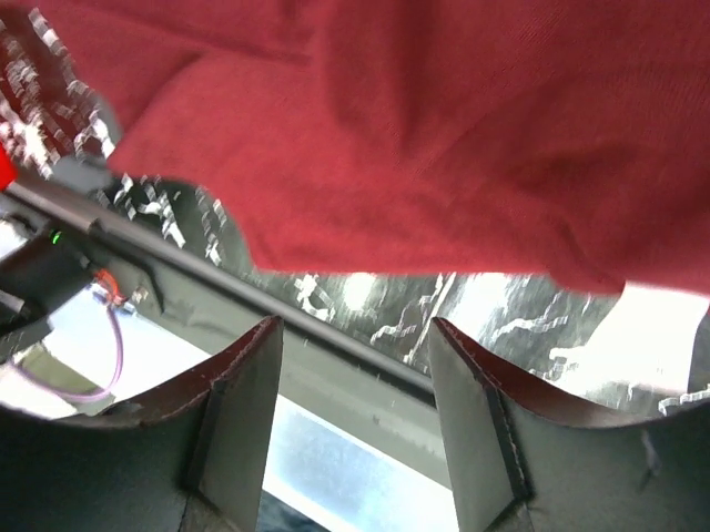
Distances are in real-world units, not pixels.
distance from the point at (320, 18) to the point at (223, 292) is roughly 0.25 meters
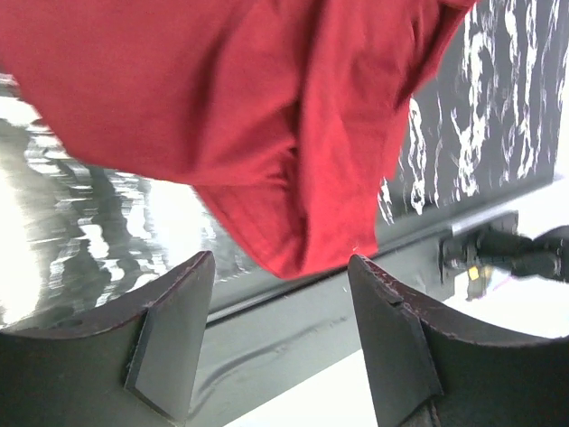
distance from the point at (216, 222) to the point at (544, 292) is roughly 0.73 meters
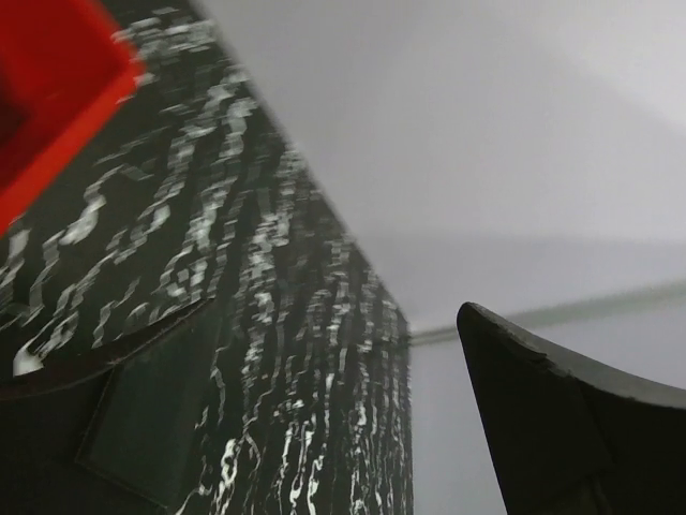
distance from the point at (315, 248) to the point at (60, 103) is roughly 0.46 meters
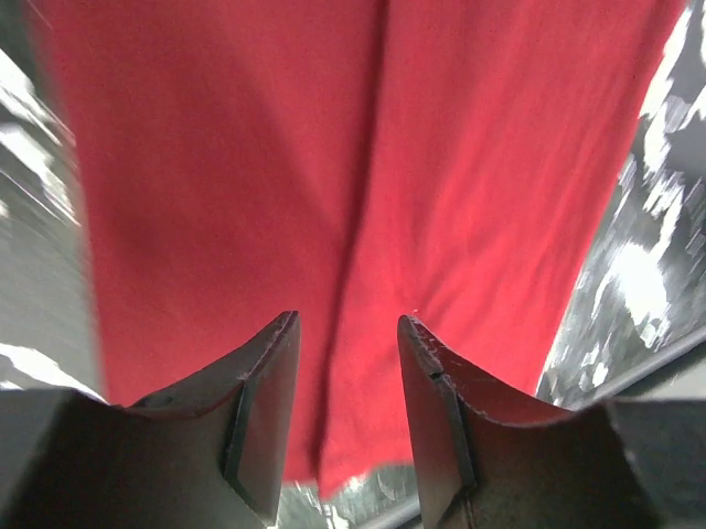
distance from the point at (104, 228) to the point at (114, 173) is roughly 0.02 meters
